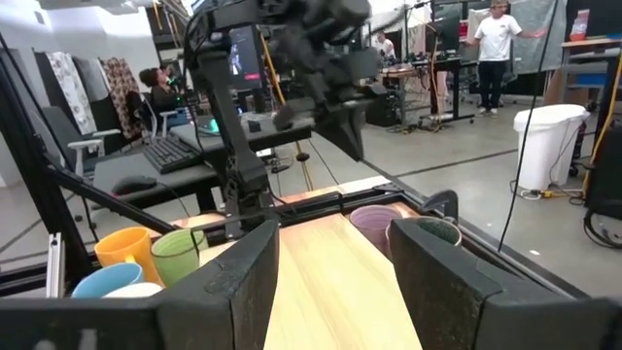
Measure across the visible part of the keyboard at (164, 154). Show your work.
Real size ≈ 17.4 cm
Opposite edges: (147, 159), (190, 147)
Apparent size = √((190 - 147)² + (159 - 147)²) = 45 px
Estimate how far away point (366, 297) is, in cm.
29.2
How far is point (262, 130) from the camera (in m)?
1.106
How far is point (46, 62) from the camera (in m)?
3.424
